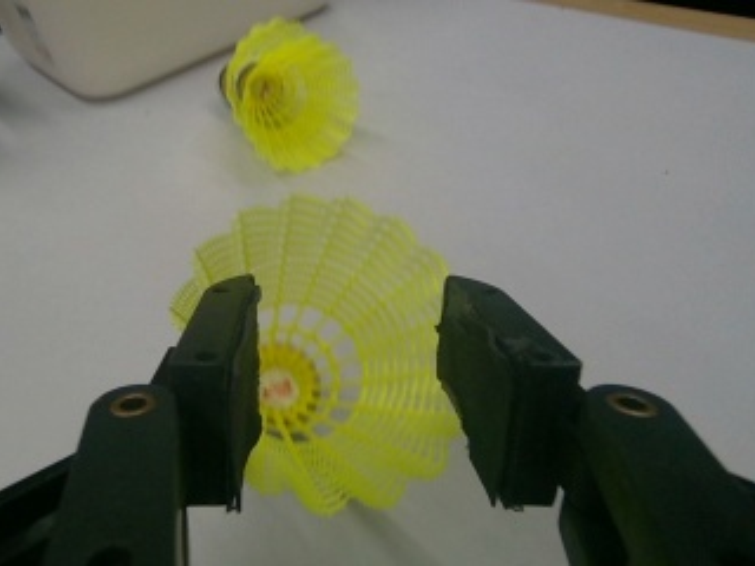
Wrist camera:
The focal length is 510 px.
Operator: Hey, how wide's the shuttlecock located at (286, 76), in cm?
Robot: 7.7 centimetres
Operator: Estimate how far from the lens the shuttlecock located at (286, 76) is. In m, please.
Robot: 0.270 metres, roughly.
